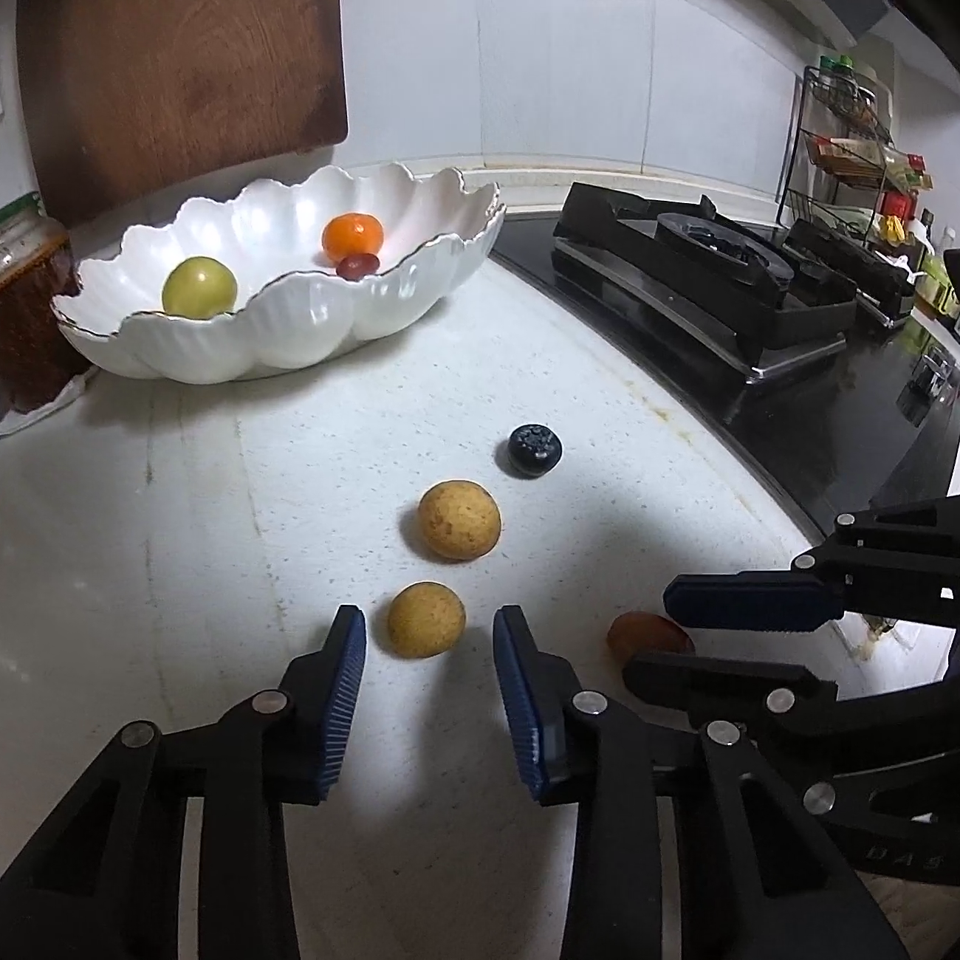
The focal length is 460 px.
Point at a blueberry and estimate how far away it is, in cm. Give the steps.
Position in the image: (534, 448)
Edges: (514, 430), (551, 468)
Apparent size = √((551 - 514)² + (468 - 430)²) = 53 px
True size ≈ 2.0 cm
Distance = focal length · true size / apparent size = 460 · 2.0 / 53 = 17.4 cm
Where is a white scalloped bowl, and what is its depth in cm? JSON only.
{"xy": [295, 314], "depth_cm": 15.7}
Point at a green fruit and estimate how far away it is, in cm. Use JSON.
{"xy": [201, 288], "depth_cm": 21.8}
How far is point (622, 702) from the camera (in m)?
0.118
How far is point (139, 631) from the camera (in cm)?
13.6
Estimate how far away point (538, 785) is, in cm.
6.6
